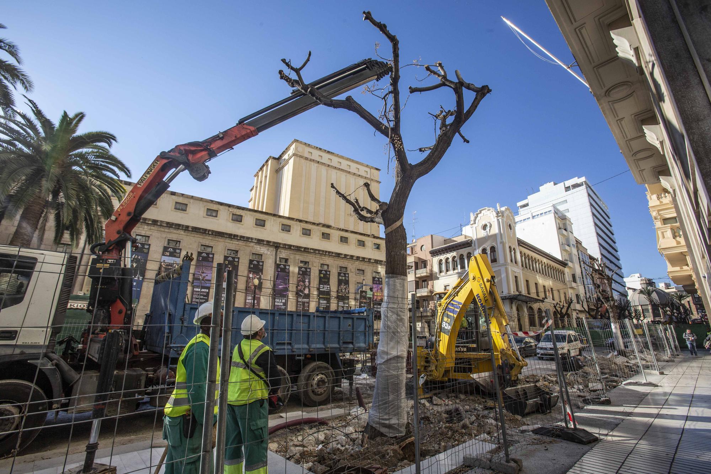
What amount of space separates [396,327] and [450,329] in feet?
12.1

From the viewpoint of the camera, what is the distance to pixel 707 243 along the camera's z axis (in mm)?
2996

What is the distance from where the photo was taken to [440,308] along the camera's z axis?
9.56 meters

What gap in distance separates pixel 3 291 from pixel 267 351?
4609 millimetres

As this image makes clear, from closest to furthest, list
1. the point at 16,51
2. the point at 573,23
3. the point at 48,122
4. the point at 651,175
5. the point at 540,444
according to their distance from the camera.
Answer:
1. the point at 573,23
2. the point at 540,444
3. the point at 651,175
4. the point at 16,51
5. the point at 48,122

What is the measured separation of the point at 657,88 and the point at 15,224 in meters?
28.5

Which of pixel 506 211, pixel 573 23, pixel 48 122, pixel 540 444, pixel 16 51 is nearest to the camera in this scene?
pixel 573 23

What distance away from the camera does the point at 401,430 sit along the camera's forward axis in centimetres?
509

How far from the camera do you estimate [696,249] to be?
17.6 ft

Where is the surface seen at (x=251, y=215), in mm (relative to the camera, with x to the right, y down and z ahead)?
(-9649, -2012, 31125)

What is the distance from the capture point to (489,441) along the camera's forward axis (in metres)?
5.06

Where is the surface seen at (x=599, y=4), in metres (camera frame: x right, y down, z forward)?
(2.80, -2.68, 3.86)

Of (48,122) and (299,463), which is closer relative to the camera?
(299,463)

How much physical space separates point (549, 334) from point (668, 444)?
58.1 feet

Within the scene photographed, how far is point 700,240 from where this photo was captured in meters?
4.01

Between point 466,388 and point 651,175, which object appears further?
point 466,388

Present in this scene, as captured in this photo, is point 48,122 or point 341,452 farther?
point 48,122

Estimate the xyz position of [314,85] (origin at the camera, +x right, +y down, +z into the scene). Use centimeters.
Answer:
(-137, -509, 1128)

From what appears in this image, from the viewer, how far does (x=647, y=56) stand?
2975mm

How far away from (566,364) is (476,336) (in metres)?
8.48

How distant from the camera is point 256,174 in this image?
50.7 metres

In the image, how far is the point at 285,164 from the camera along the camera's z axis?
43.2 metres

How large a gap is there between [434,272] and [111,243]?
37071mm
